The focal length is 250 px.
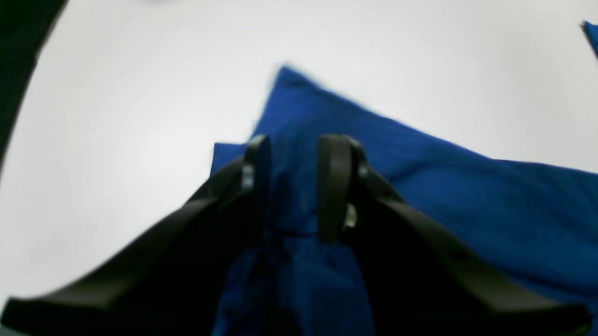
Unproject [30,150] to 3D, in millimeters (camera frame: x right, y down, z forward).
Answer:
(-151, -11, 137)

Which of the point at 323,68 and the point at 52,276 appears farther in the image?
the point at 323,68

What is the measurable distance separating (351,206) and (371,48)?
0.492 feet

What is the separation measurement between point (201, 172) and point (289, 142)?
5.6cm

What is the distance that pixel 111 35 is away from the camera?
162 mm

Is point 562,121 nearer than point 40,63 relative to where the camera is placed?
No

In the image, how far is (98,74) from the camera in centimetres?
15.4

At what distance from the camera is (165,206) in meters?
0.141

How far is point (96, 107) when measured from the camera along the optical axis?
0.149m

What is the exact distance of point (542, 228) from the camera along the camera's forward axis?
6.96 inches

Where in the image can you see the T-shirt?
[467, 197]

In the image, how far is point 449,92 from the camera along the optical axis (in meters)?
0.194

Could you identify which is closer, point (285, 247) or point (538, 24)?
point (285, 247)

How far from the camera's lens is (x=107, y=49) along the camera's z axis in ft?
0.521

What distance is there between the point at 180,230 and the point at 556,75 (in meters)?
0.313

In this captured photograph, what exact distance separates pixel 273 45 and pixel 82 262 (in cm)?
17.1

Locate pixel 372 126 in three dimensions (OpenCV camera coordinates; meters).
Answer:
(0.047, -0.031, 0.175)

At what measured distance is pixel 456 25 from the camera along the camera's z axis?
21.3cm
